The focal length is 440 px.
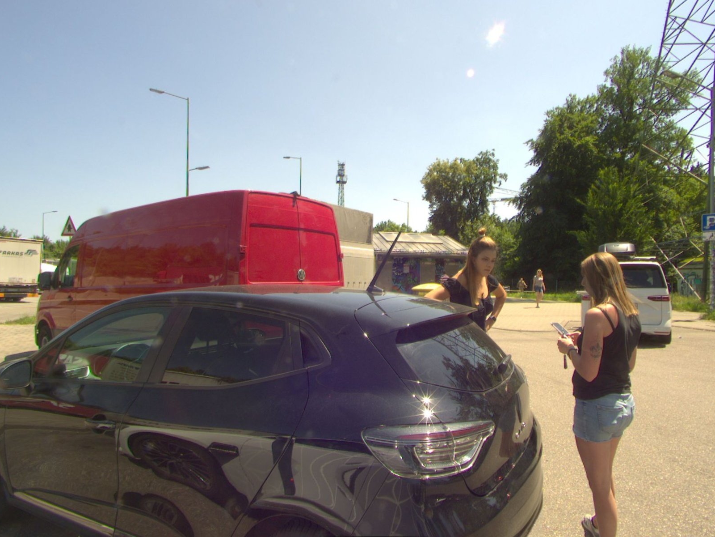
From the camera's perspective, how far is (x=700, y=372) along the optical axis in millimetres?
6738

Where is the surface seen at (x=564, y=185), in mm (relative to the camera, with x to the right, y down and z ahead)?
(24653, -9520, 51410)

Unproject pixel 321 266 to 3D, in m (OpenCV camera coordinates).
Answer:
(-0.47, -0.03, 5.90)

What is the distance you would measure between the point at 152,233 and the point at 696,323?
1638cm

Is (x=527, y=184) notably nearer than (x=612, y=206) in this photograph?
No

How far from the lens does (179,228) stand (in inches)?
225

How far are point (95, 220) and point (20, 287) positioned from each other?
1101 inches

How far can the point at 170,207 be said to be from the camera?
5.94 metres

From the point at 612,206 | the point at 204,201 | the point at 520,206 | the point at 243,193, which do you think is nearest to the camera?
the point at 243,193

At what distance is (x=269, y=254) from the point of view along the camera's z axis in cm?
522

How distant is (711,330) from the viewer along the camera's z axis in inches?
482

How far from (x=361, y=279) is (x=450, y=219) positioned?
57027 millimetres

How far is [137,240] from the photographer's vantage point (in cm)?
641

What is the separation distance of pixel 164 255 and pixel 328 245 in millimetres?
2143

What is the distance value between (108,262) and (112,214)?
77cm

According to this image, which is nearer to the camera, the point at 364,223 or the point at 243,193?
the point at 243,193

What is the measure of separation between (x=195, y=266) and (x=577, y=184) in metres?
53.5

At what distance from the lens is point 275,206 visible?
5.35 meters

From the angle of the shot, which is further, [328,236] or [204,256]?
[328,236]

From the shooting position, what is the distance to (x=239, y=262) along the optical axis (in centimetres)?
494

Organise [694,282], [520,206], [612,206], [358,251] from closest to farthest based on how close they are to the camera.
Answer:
[358,251], [612,206], [694,282], [520,206]

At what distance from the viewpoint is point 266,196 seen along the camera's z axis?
208 inches

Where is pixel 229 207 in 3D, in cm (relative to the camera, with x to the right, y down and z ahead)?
(-148, -68, 517)
